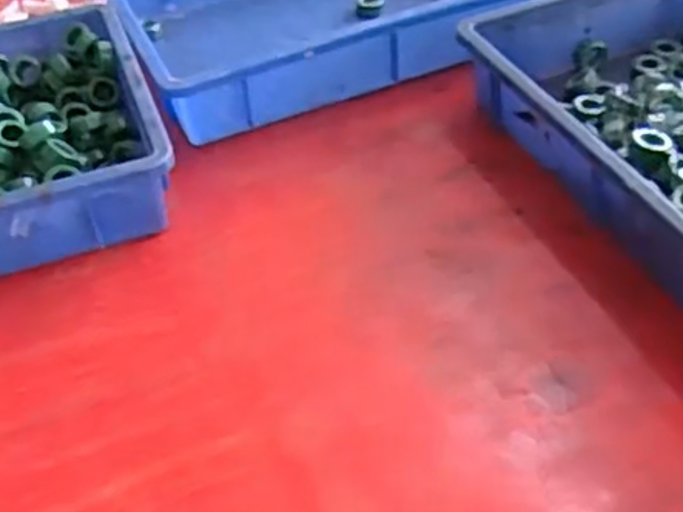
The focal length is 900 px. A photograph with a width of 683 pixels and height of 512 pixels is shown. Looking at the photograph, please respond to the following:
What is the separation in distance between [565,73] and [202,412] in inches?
18.45

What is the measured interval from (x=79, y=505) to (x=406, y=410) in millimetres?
206

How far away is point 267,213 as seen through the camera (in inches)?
29.18

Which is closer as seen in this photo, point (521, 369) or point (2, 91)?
point (521, 369)

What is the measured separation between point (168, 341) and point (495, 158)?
0.317 metres

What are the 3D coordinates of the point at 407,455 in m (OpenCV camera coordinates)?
(0.040, 0.122, 0.551)

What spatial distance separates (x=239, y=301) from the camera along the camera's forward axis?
25.97 inches

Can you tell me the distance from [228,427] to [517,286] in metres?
0.227

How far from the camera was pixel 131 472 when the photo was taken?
551mm

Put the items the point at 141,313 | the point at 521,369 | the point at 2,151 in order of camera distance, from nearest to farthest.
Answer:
the point at 521,369, the point at 141,313, the point at 2,151

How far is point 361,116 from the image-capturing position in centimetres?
84.1

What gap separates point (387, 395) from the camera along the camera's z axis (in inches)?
23.03

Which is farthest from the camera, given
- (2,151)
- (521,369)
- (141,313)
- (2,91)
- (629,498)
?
(2,91)

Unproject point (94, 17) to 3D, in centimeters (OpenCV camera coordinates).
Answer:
(-23.4, -22.6, 84.5)

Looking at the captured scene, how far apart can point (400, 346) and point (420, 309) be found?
0.037m

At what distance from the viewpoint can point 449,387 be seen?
1.927ft

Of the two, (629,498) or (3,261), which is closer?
(629,498)

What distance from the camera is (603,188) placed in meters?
0.651

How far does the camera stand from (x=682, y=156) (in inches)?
26.00

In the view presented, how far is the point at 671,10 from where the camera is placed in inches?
33.27

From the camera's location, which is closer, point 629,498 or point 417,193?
point 629,498

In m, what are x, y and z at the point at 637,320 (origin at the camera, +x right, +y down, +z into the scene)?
(0.204, 0.044, 0.620)

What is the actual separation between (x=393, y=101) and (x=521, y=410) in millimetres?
378
